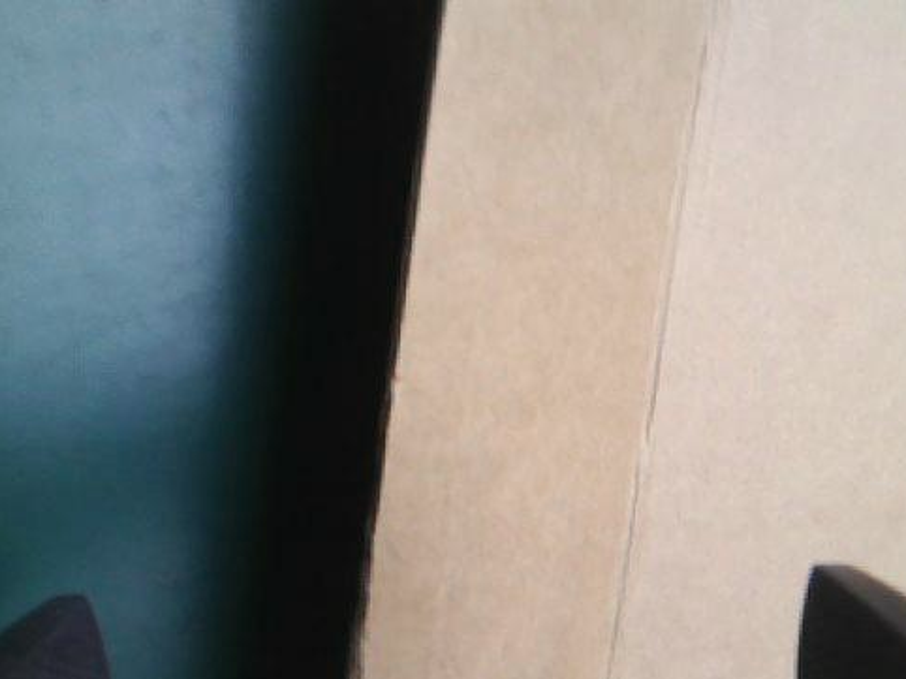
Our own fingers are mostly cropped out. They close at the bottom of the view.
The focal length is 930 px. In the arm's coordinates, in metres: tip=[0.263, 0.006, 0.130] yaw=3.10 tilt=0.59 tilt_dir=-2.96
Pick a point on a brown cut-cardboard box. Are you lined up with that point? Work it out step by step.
Brown cut-cardboard box: at (724, 328)
Going straight down, the gripper lands at: (258, 512)
Offset right in the image ≈ 0.130 m
Offset up in the image ≈ 0.019 m
Image right, in the arm's axes = (cos(yaw), sin(yaw)) = (cos(3.10), sin(3.10)) = (-0.999, 0.042)
Image up, in the arm's axes = (-sin(yaw), cos(yaw)) = (-0.042, -0.999)
Move = offset right × image right + offset up × image up = 0.130 × (-0.999, 0.042) + 0.019 × (-0.042, -0.999) = (-0.131, -0.014) m
Goal = tip + move = (0.263, 0.006) + (-0.131, -0.014) = (0.132, -0.008) m
Distance to move = √((-0.131)² + (-0.014)²) = 0.132 m
Lined up (within 0.02 m)? 0.132 ≥ 0.02, so no
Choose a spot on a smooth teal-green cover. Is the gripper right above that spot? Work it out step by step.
Smooth teal-green cover: at (64, 164)
Going straight down, the gripper lands at: (258, 512)
Offset right in the image ≈ -0.026 m
Offset up in the image ≈ 0.062 m
Image right, in the arm's axes = (cos(yaw), sin(yaw)) = (cos(3.10), sin(3.10)) = (-0.999, 0.042)
Image up, in the arm's axes = (-sin(yaw), cos(yaw)) = (-0.042, -0.999)
Move = offset right × image right + offset up × image up = -0.026 × (-0.999, 0.042) + 0.062 × (-0.042, -0.999) = (0.023, -0.063) m
Goal = tip + move = (0.263, 0.006) + (0.023, -0.063) = (0.286, -0.057) m
Distance to move = √(0.023² + (-0.063)²) = 0.067 m
Lined up (within 0.02 m)? 0.067 ≥ 0.02, so no
